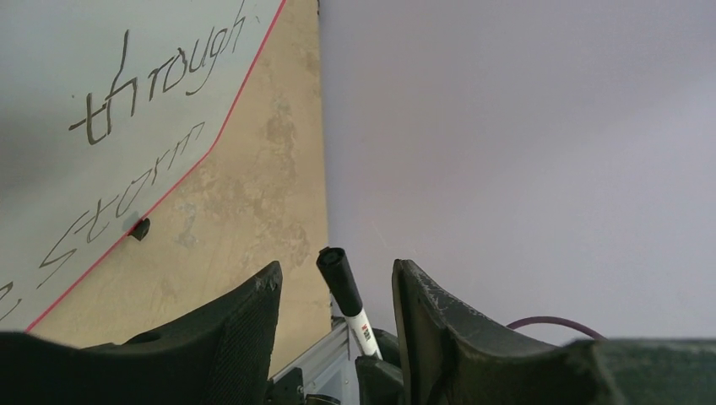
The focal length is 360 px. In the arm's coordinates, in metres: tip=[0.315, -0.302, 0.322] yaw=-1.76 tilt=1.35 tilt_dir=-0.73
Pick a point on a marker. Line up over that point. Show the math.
Marker: at (342, 283)
Going straight down, the gripper lands at: (344, 267)
Offset right in the image ≈ -0.001 m
Offset up in the image ≈ -0.006 m
Image right, in the arm's axes = (cos(yaw), sin(yaw)) = (cos(-1.76), sin(-1.76)) = (-0.188, -0.982)
Image up, in the arm's axes = (-sin(yaw), cos(yaw)) = (0.982, -0.188)
Move = offset right * image right + offset up * image up = -0.001 * (-0.188, -0.982) + (-0.006) * (0.982, -0.188) = (-0.006, 0.002) m
Target = tip + move = (0.315, -0.302) + (-0.006, 0.002) = (0.309, -0.300) m
Distance to move = sqrt((-0.006)^2 + 0.002^2) = 0.006 m
Lined up before moving (within 0.02 m)? 0.006 < 0.02, so yes
